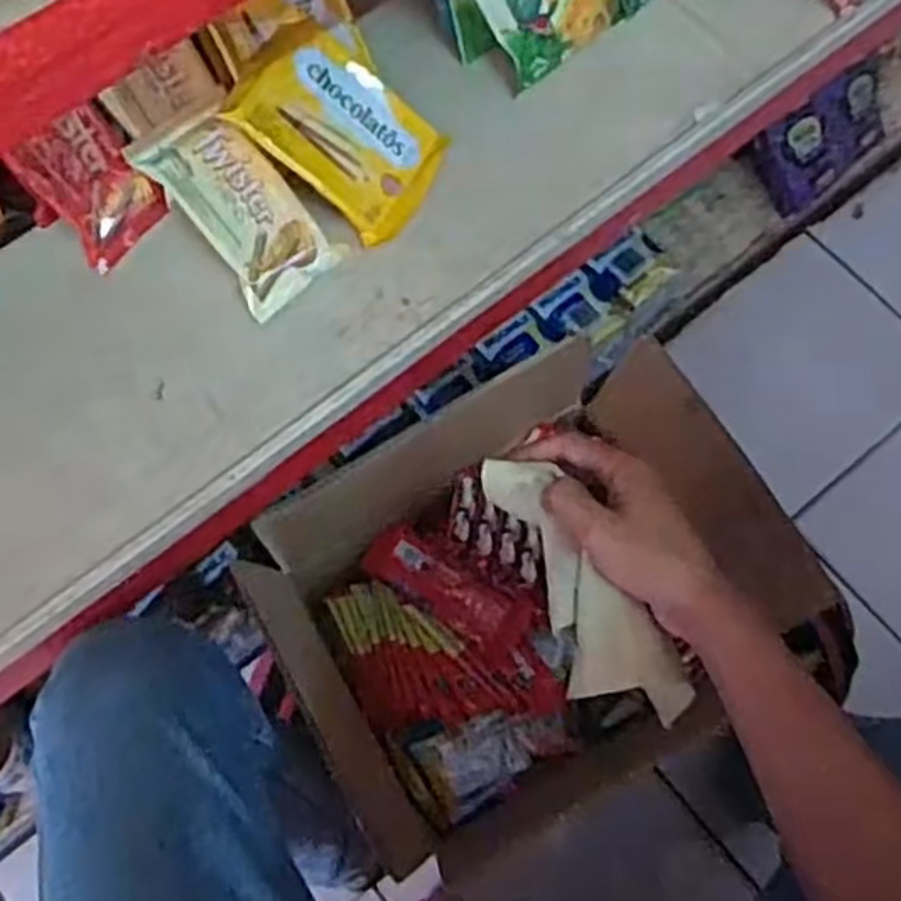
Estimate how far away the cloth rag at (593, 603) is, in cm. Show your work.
Opposite edges: (546, 462), (664, 726)
True size ~ 17.5 cm
Apparent size = sqrt((664 - 546)**2 + (726 - 462)**2) = 289 px
Focal length ~ 950 px
Depth = focal length * true size / apparent size = 950 * 17.5 / 289 = 57.5 cm
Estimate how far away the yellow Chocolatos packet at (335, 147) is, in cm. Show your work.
Opposite edges: (256, 57), (420, 206)
True size ~ 14.7 cm
Apparent size = sqrt((420 - 256)**2 + (206 - 57)**2) = 222 px
Depth = focal length * true size / apparent size = 950 * 14.7 / 222 = 62.9 cm
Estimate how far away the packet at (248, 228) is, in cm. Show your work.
Opposite edges: (165, 127), (302, 292)
True size ~ 14.1 cm
Apparent size = sqrt((302 - 165)**2 + (292 - 127)**2) = 214 px
Depth = focal length * true size / apparent size = 950 * 14.1 / 214 = 62.6 cm
